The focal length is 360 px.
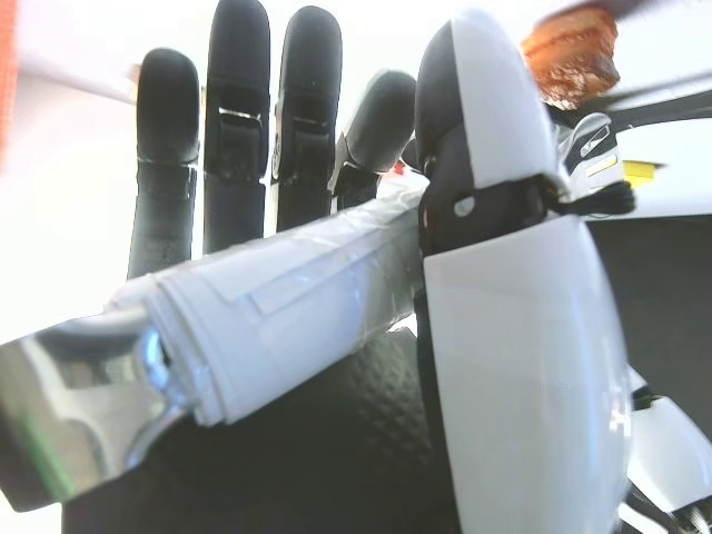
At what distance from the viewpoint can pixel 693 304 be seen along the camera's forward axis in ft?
1.887

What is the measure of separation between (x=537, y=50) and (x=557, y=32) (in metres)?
0.012

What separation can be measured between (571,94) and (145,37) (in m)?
0.250

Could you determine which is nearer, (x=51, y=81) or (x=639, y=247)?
(x=51, y=81)

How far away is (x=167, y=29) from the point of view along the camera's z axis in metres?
0.202

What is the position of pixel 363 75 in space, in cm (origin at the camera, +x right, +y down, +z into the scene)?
(0.4, -14.5, 23.9)

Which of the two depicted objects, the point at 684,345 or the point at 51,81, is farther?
the point at 684,345

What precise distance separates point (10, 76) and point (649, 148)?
46.5cm

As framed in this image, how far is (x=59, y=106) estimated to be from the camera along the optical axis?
10.52 inches

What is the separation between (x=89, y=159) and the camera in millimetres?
291

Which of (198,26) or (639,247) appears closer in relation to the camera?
(198,26)

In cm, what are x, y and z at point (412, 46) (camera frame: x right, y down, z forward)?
(3.2, -14.2, 20.4)

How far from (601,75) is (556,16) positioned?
3.8 cm

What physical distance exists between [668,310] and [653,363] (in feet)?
0.330

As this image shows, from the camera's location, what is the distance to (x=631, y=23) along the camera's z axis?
16.7 cm

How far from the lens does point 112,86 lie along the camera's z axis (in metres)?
0.267

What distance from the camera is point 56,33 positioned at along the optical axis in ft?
0.679

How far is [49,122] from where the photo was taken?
0.266 m

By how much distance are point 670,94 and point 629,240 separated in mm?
517

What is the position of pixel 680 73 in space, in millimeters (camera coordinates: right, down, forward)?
(195, -128, 198)

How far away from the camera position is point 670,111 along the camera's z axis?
20.6cm
